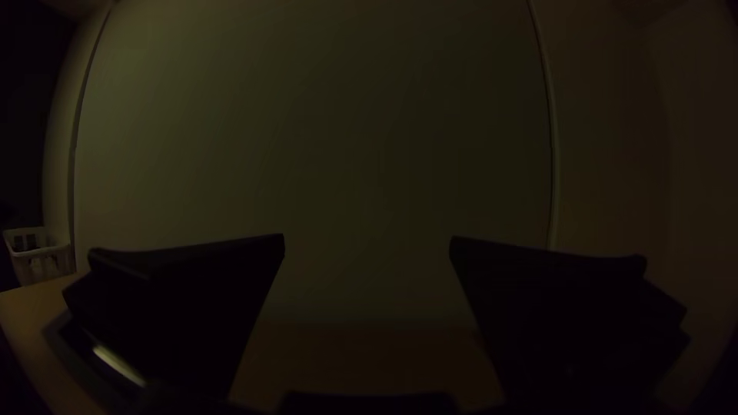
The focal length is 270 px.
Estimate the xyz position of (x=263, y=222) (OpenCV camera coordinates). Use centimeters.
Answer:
(-25.5, 11.5, 60.5)

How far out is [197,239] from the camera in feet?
1.96

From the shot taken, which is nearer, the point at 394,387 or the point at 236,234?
the point at 394,387

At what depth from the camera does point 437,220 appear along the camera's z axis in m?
0.61

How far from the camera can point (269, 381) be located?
321mm

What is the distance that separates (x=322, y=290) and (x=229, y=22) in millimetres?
836

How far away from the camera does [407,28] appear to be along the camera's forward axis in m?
0.65

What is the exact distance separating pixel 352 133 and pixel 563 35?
790 mm

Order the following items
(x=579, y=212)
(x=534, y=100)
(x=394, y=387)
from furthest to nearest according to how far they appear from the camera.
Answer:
(x=534, y=100) > (x=579, y=212) > (x=394, y=387)

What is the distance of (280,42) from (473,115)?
56.2 centimetres

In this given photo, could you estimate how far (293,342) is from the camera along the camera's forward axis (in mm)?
470

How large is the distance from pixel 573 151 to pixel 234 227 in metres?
0.93

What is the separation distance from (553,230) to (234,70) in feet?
3.33

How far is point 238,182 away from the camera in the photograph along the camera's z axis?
61.3 centimetres

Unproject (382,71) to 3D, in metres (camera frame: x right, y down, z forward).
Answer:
(0.038, -0.264, 0.637)

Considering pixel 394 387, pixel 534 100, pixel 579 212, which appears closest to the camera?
pixel 394 387

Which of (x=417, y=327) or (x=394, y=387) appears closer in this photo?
(x=394, y=387)

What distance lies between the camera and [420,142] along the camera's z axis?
2.048 ft

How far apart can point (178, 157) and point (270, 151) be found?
30.1 centimetres

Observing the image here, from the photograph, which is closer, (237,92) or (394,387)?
(394,387)

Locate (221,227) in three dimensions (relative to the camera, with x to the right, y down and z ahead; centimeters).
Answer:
(-38.0, 13.6, 60.2)

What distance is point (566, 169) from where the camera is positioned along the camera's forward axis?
59.0 centimetres

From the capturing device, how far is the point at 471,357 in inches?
16.15
